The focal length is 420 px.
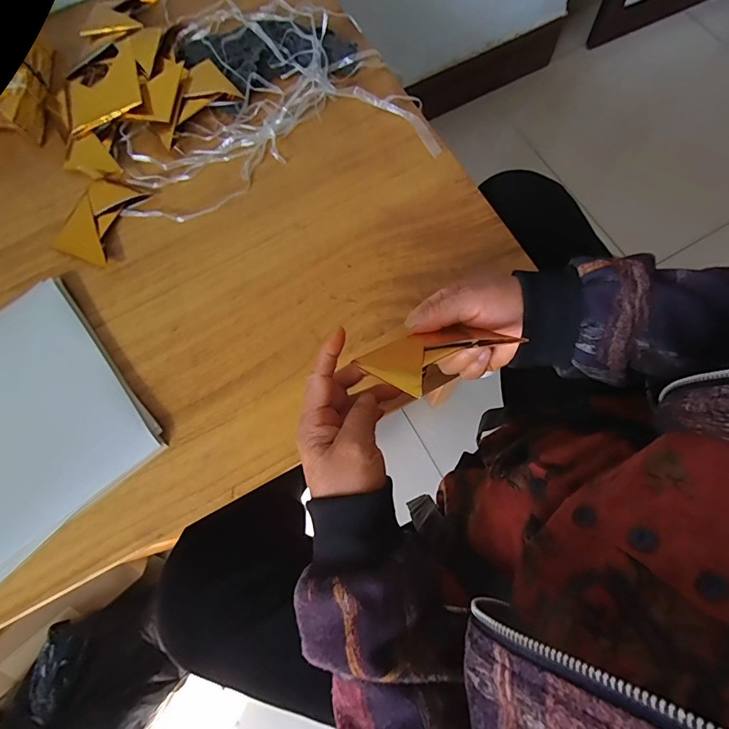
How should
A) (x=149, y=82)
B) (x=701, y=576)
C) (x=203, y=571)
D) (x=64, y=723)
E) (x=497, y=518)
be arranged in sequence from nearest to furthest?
(x=701, y=576) → (x=497, y=518) → (x=203, y=571) → (x=149, y=82) → (x=64, y=723)

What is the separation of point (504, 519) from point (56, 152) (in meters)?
0.594

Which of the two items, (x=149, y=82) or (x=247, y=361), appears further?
(x=149, y=82)

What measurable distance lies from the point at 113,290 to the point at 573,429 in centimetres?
45.3

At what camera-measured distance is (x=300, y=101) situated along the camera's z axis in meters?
0.461

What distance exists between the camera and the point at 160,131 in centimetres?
45.6

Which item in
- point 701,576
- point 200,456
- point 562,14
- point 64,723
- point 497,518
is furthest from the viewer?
point 562,14

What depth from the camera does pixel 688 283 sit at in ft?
0.949

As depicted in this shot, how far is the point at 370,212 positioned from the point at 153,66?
300 millimetres

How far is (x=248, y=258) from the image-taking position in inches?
16.70

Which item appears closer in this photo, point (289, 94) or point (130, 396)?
point (130, 396)

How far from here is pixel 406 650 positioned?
24.0cm

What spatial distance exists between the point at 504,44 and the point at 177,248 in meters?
0.930

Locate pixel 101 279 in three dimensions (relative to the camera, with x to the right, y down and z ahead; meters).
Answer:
(-0.270, -0.087, 0.428)

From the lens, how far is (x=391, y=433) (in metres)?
0.815

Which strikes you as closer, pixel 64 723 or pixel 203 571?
pixel 203 571

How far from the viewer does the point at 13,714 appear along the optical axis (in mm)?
594

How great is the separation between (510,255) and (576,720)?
0.362m

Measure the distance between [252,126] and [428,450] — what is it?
0.608 meters

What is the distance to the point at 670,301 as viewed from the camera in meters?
0.281

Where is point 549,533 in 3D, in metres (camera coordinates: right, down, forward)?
(0.108, 0.099, 0.243)

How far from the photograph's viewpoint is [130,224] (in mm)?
442

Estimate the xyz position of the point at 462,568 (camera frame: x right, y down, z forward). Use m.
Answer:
(0.077, 0.159, 0.324)
